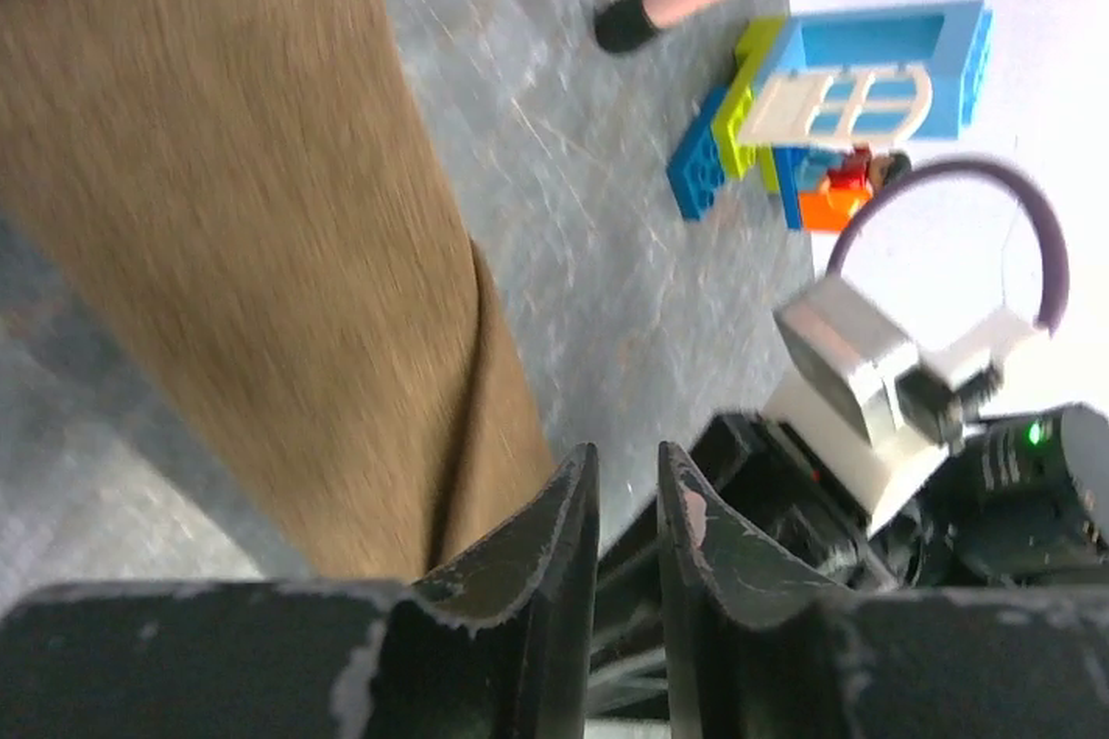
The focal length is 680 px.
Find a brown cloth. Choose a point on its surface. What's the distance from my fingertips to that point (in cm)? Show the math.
Where the fingertips would meet: pixel (624, 451), depth ≈ 14.9 cm
Brown cloth: pixel (198, 150), depth ≈ 13.8 cm
Forward = object depth − fingertip depth = 13.8 − 14.9 = -1.1 cm
Right of the fingertips ≈ -8.8 cm
Down from the fingertips ≈ -6.3 cm
Distance = √(forward² + right² + down²) = √((-1.1)² + (-8.8)² + (-6.3)²) = 10.9 cm
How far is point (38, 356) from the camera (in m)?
0.120
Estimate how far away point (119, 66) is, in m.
0.124
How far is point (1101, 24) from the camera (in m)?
0.369
